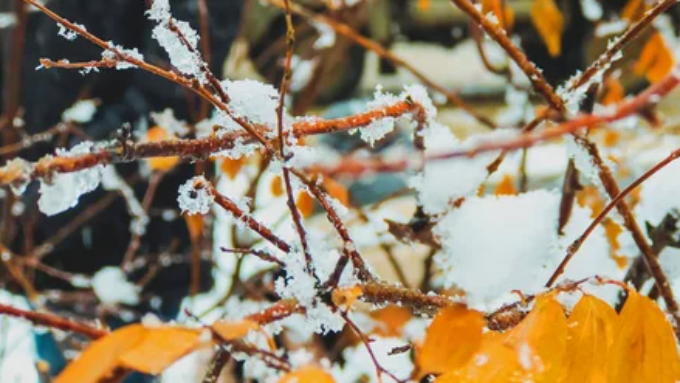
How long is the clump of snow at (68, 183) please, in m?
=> 0.019m.
